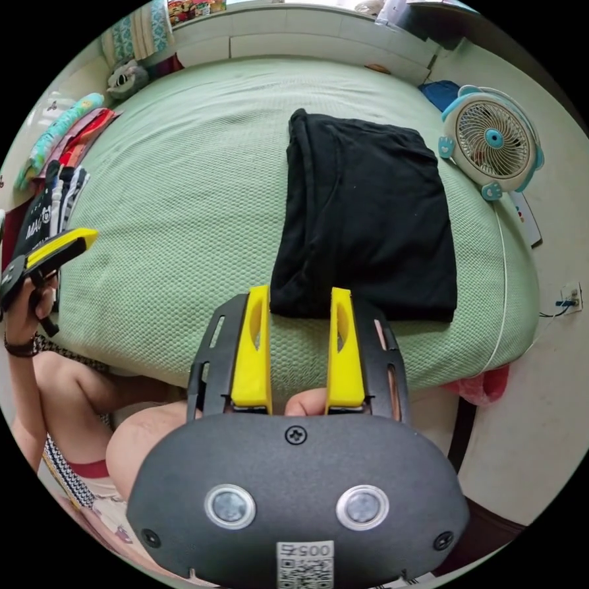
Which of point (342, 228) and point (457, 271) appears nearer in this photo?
point (342, 228)

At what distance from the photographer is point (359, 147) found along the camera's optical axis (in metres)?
0.225

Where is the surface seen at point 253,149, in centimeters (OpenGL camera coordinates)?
(-7.8, 26.8, -27.8)

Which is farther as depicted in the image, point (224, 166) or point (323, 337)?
point (224, 166)

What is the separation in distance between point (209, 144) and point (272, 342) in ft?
1.320

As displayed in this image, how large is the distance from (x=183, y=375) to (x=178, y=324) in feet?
0.254

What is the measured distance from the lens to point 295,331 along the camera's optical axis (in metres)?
0.222

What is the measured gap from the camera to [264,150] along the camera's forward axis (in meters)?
0.277

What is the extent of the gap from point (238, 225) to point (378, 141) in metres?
0.272

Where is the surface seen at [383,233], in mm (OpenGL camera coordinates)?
(111, 77, -208)

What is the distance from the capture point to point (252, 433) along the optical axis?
4.5cm

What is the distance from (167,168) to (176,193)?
0.091m

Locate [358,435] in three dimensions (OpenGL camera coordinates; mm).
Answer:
(18, -42, -43)

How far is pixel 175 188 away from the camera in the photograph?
0.866 ft

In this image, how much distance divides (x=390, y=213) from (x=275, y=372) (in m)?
0.257

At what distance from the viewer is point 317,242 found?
18.7cm

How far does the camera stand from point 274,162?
10.62 inches

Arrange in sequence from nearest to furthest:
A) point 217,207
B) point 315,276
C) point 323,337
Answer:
point 315,276
point 323,337
point 217,207

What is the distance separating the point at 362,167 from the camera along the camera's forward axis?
8.58 inches

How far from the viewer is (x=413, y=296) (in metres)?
0.212

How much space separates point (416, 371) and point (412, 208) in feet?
0.800

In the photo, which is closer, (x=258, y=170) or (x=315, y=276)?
(x=315, y=276)

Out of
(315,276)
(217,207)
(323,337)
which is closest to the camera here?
(315,276)
